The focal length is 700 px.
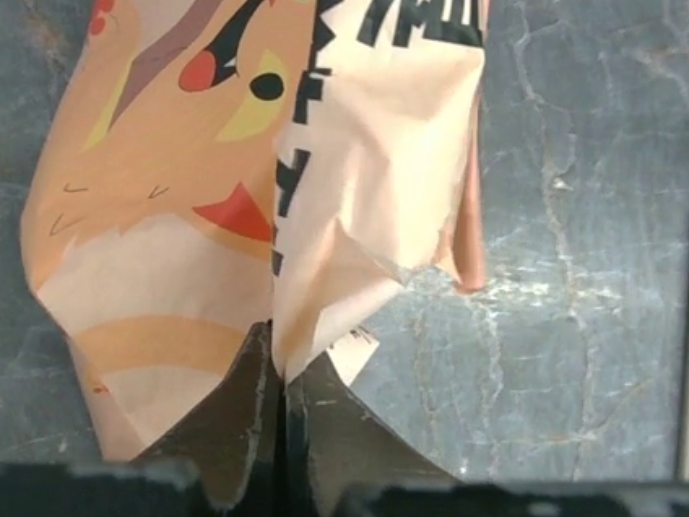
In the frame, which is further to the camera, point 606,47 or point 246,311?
point 606,47

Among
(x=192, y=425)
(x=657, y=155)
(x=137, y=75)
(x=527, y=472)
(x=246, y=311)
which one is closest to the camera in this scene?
(x=192, y=425)

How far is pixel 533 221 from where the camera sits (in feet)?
0.98

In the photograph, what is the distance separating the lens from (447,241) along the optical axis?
111mm

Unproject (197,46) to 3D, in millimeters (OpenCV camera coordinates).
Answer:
(-40, -58, 189)

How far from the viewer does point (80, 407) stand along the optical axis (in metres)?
0.25

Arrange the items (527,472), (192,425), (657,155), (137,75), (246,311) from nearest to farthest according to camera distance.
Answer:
(192,425) < (246,311) < (137,75) < (527,472) < (657,155)

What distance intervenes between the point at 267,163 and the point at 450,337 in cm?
15.0

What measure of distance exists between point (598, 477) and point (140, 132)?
0.23 meters

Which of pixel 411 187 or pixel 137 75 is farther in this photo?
pixel 137 75

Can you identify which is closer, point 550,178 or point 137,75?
point 137,75

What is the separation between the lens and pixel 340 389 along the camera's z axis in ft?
0.35

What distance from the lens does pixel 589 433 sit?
0.29m

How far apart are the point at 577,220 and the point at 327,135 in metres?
0.22

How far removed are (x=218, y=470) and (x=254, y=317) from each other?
8.2cm

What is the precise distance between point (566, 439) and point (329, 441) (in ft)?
0.76

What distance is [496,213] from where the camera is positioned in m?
0.30

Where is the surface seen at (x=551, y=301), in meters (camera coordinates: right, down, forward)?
(0.085, 0.018, 0.297)

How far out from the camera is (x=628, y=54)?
31.8 centimetres

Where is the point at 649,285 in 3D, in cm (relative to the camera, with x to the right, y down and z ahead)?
(12.8, 1.1, 30.6)

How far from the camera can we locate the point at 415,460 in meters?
0.08

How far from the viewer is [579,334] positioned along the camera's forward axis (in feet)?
0.97

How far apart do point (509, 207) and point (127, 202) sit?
6.82 inches
